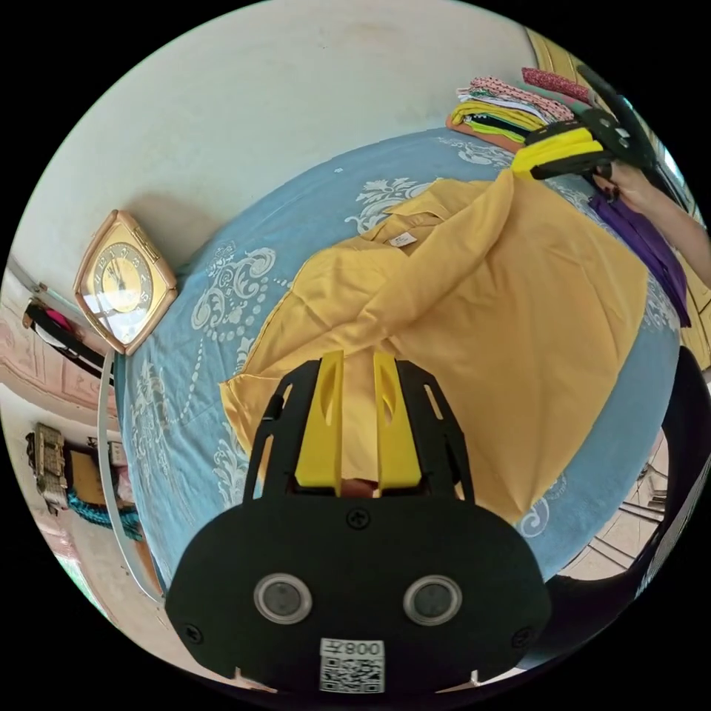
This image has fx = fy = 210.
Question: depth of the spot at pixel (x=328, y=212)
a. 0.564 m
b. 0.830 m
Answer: a.

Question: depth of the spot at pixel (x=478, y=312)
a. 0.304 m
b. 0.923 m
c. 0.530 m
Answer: a.

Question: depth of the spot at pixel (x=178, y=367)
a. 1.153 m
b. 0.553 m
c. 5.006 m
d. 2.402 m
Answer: b.

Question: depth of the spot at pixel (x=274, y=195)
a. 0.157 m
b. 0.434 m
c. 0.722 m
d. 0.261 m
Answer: c.

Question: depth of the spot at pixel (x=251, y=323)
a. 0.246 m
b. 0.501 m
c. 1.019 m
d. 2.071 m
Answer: b.

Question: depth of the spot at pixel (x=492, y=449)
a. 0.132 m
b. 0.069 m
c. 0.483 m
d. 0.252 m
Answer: d.

